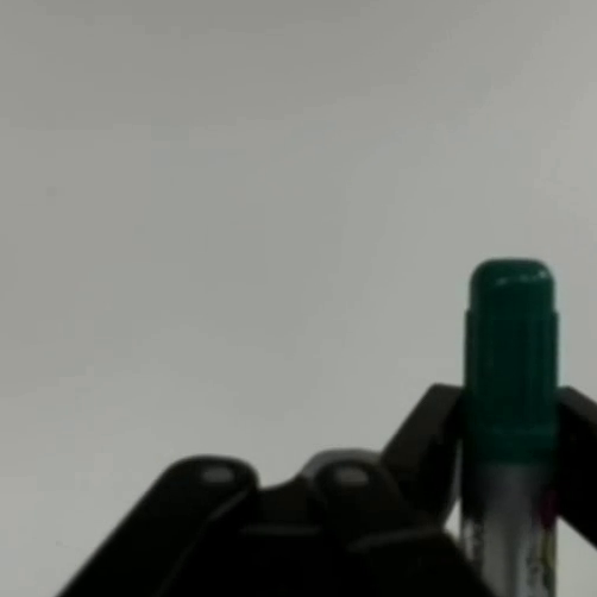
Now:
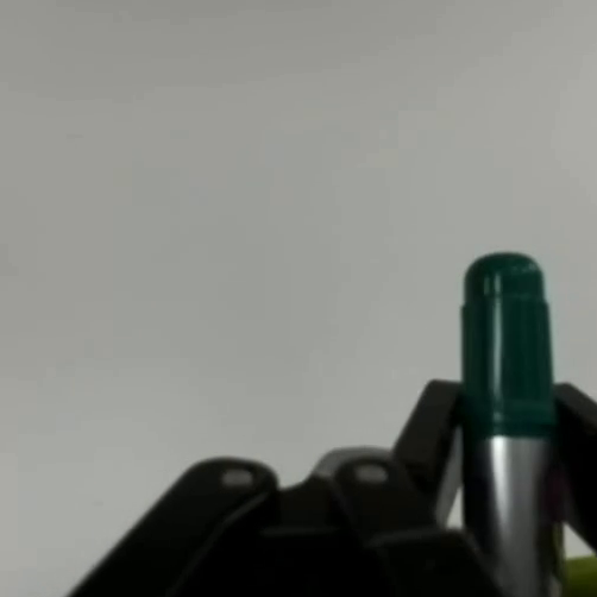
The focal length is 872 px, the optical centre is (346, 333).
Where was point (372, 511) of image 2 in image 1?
on the gripper
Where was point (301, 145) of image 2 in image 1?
[306, 165]
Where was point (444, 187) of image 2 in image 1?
[442, 208]
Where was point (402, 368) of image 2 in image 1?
[398, 379]
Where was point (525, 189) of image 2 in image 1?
[521, 213]
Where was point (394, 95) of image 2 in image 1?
[398, 118]
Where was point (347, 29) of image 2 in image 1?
[356, 51]
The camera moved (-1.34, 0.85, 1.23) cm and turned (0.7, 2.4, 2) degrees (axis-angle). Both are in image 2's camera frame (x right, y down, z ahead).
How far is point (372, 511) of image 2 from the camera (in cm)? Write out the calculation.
Match in image 1: it moves with the camera, so can't triangulate
Depth by eye ≈ 11.4 cm
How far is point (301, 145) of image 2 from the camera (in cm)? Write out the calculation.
Match in image 1: (306, 165)
Lens distortion: small
With the camera's turn undone = (306, 165) rotated by (-0.7, -2.4, -2) degrees = (264, 178)
Shift in x = 264 - 301 = -37 px
Pixels from centre = 264 - 346 = -82 px
Depth = (focal length * move right - pixels from centre * move ahead) / shift = (872 * (-1.34) - (-82) * 1.23) / (-37) = (-1168.48 - (-100.86)) / (-37) = -1067.62 / (-37) = 28.9 cm
